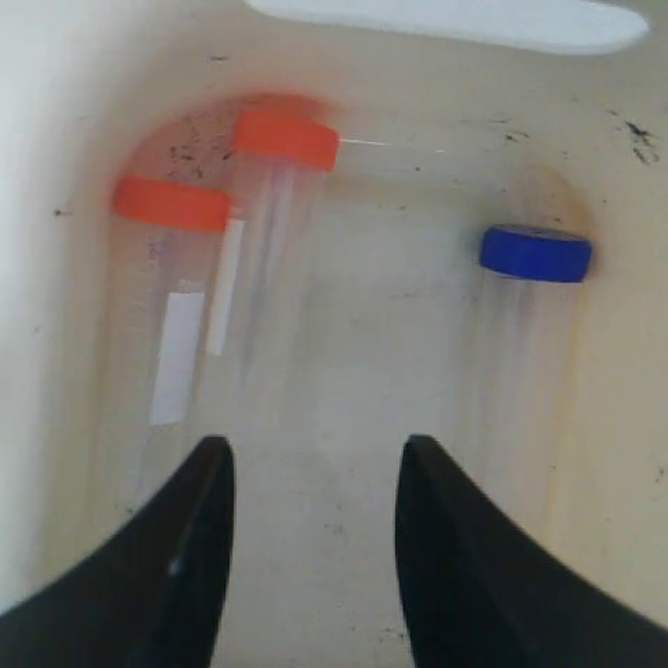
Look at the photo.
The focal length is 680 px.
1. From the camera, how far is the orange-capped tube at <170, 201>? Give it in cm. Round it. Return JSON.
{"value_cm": 21}
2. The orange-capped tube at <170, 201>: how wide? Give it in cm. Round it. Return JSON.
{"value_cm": 3}
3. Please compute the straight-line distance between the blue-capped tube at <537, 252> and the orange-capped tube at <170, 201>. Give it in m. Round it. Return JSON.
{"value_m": 0.12}
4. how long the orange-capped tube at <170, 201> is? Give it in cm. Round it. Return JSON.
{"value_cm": 12}
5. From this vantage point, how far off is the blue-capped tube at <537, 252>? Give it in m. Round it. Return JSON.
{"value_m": 0.22}
